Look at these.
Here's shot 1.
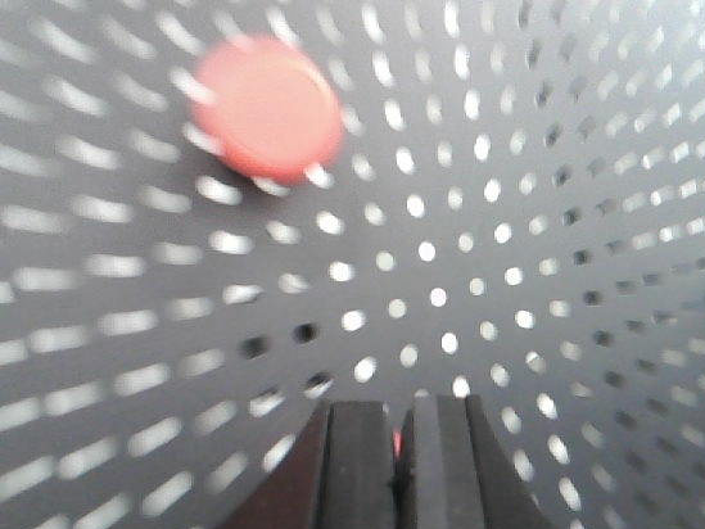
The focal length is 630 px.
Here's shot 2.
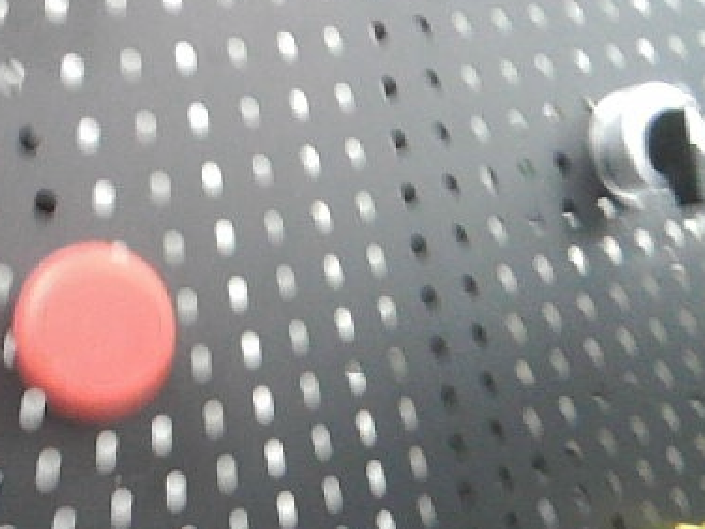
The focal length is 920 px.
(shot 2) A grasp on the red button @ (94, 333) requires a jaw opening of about 1.6 inches.
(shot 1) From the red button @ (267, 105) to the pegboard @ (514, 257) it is 4.0 inches.
